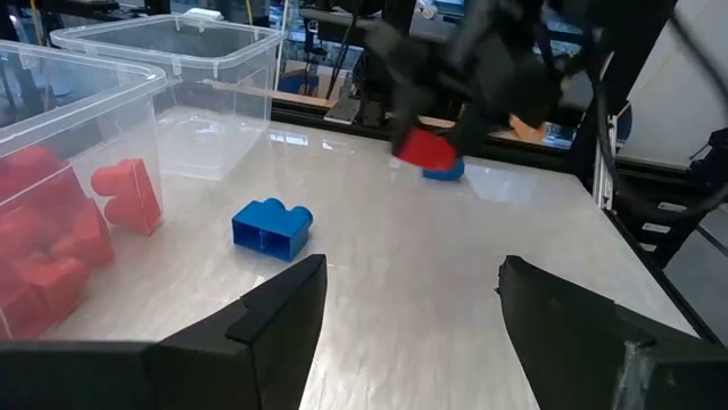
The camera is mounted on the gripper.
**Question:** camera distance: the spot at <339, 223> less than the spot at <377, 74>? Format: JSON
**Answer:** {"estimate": true}

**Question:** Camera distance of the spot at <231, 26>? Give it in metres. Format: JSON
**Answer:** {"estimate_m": 0.543}

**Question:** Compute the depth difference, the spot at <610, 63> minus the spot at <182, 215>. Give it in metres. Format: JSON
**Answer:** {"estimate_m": 0.143}

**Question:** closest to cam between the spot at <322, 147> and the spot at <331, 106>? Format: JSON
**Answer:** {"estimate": "spot at <322, 147>"}

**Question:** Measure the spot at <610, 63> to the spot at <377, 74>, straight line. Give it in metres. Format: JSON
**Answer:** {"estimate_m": 0.347}

